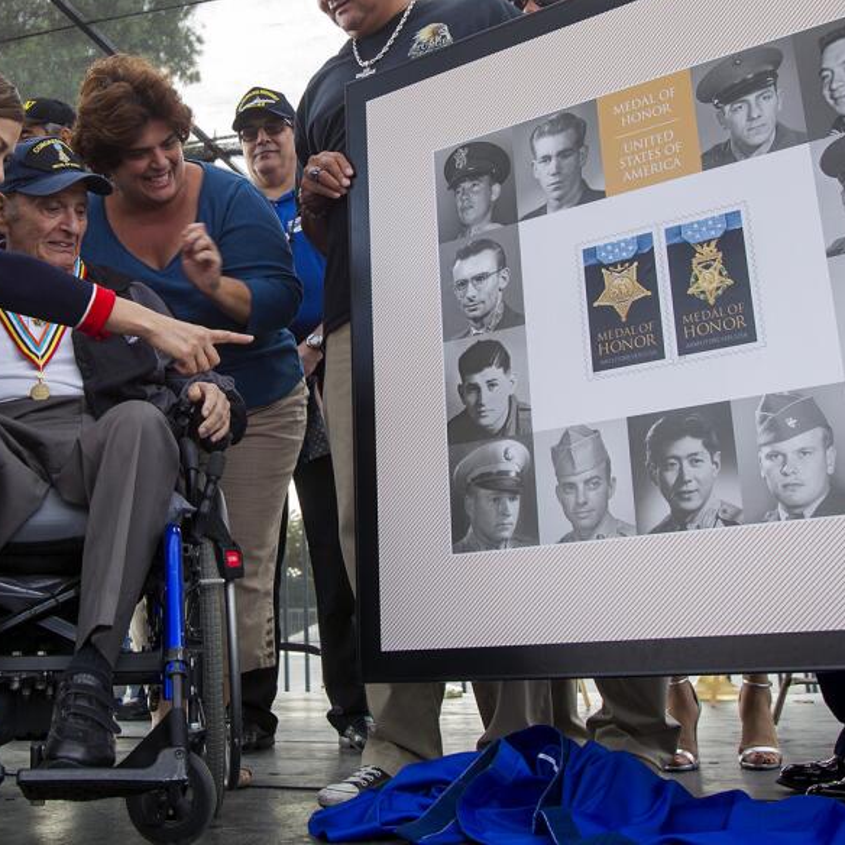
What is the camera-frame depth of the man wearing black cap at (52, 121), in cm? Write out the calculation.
Opposite edges: (24, 118), (75, 118)
True span across the line of sight ≈ 15.4 cm
Apparent span = 75 − 24 = 51 px
Focal length ≈ 1270 px
Depth = focal length × true span / apparent span = 1270 × 15.4 / 51 = 383.5 cm
